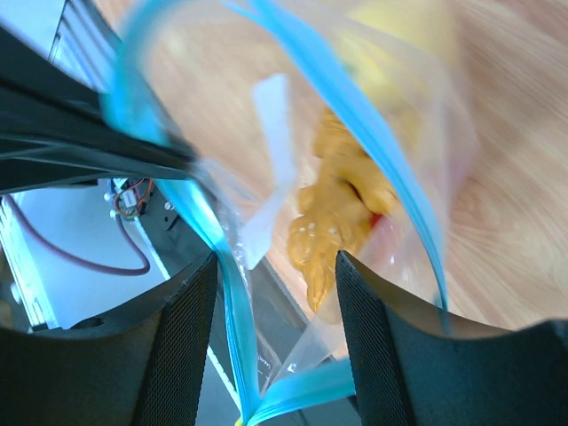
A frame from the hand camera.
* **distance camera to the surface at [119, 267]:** 487 millimeters
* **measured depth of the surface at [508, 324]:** 214 millimeters
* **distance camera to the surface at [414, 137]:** 228 millimeters
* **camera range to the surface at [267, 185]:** 320 millimeters
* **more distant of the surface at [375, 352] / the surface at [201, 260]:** the surface at [201, 260]
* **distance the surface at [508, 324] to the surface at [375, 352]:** 176 millimeters
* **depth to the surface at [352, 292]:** 116 millimeters
